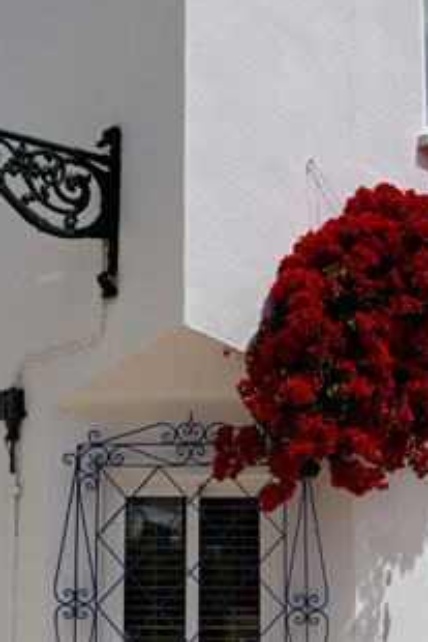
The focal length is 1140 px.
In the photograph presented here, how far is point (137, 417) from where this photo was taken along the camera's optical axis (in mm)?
6936

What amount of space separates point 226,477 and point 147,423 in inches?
29.9

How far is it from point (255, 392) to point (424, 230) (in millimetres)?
1297

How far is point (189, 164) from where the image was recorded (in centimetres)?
640

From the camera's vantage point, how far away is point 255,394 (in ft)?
20.1

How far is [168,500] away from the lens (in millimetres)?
6972

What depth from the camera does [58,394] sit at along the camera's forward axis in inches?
274

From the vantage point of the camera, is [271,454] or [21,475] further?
[21,475]

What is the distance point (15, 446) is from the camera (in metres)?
7.25

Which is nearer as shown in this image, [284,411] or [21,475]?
[284,411]

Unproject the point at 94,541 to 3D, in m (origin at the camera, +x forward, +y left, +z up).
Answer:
(6.80, 0.72, -1.33)

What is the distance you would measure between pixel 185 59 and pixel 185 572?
2997 mm

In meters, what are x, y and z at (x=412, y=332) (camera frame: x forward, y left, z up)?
(6.19, -1.07, -0.06)

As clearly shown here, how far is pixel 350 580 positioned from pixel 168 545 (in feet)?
3.80

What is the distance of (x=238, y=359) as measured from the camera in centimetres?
656

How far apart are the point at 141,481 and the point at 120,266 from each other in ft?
4.33

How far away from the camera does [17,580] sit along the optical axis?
7.01 metres

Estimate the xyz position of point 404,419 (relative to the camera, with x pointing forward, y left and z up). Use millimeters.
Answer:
(6009, -999, -518)

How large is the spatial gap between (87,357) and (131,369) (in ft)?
1.19

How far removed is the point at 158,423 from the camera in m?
6.86
